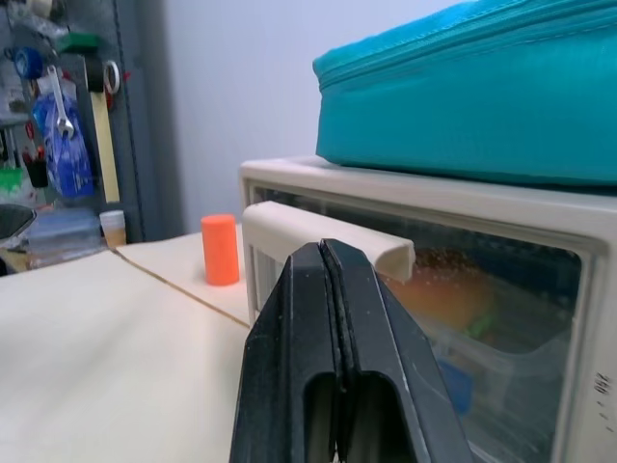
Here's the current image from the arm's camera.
Prompt: depth from camera for the surface at (521,162)
(Unit: centimetres)
Response: 14.7 cm

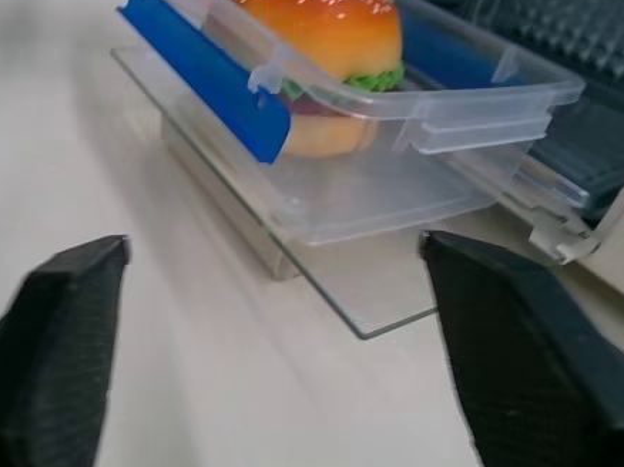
Prompt: depth from camera for the surface at (111,148)
(Unit: centimetres)
Response: 29.8 cm

